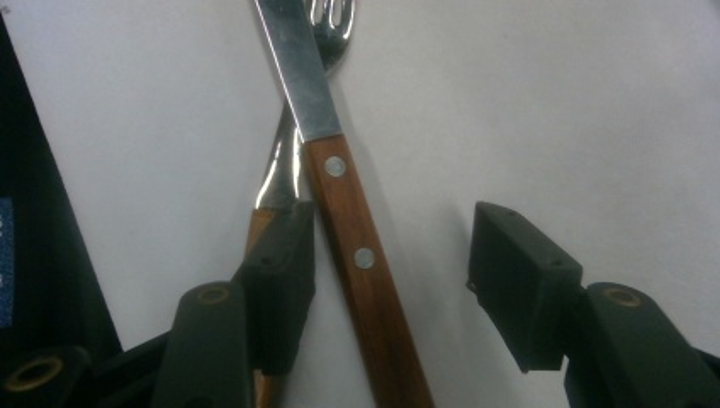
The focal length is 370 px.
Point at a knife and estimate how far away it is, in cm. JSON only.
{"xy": [398, 383], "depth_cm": 8.7}
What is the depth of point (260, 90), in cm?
12.3
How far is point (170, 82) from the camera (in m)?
0.125
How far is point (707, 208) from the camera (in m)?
0.113
